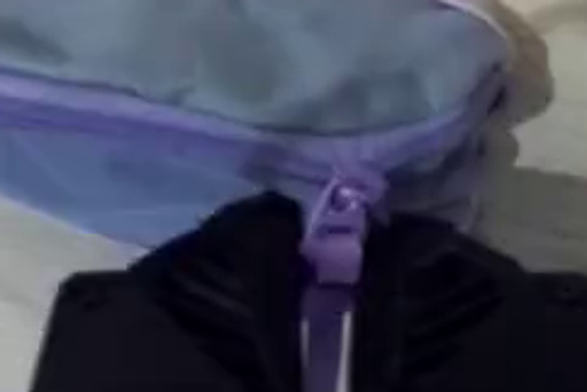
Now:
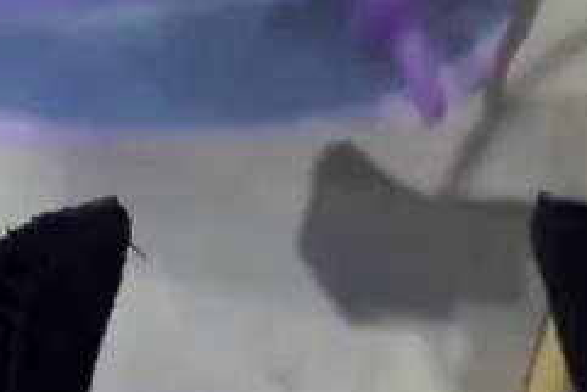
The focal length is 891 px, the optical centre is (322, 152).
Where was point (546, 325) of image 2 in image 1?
out of view
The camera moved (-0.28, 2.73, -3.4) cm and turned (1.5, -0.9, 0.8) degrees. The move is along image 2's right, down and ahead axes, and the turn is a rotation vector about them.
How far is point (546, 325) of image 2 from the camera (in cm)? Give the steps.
Same point in image 1: out of view, so can't triangulate
Depth by eye ≈ 29.8 cm
